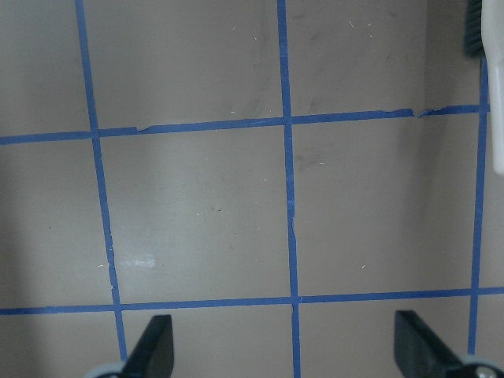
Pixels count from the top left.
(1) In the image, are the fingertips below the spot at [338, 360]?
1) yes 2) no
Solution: 2) no
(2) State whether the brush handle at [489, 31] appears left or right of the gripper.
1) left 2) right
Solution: 2) right
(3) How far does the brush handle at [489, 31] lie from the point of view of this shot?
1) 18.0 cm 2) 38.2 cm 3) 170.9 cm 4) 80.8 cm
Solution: 2) 38.2 cm
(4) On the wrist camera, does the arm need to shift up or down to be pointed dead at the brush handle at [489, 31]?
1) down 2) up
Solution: 2) up
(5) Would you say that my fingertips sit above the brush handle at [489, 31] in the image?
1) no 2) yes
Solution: 1) no
